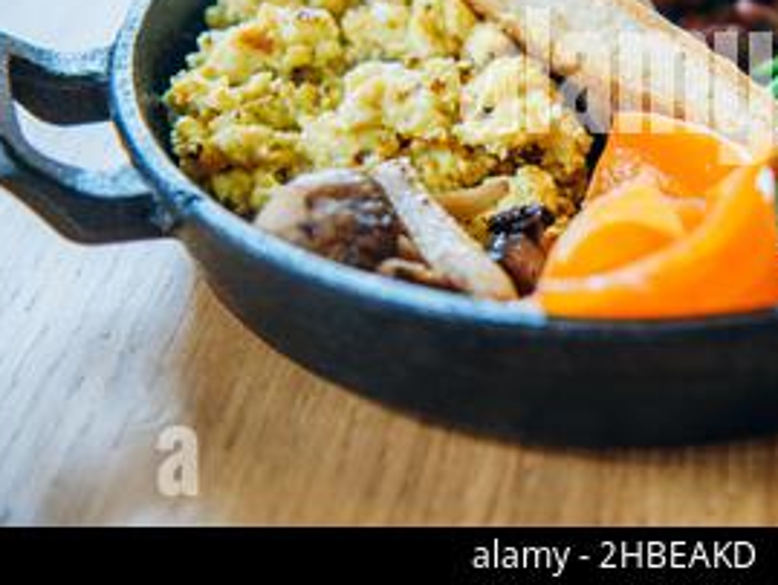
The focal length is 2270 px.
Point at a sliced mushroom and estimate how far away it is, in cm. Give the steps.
Location: (441, 236)
Edges: (380, 166), (498, 296)
Span in pixels = sqrt((498 - 380)^2 + (296 - 166)^2) = 176 px
Actual span: about 3.1 cm
Distance = focal length * actual span / span in pixels = 2270 * 3.1 / 176 = 40.0 cm
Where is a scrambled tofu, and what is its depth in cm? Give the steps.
Location: (368, 94)
Edges: (186, 68), (582, 125)
Span in pixels = sqrt((582 - 186)^2 + (125 - 68)^2) = 400 px
Actual span: about 7.4 cm
Distance = focal length * actual span / span in pixels = 2270 * 7.4 / 400 = 42.0 cm
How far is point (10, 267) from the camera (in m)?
0.444
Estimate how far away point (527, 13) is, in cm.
43.8
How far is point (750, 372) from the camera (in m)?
0.373
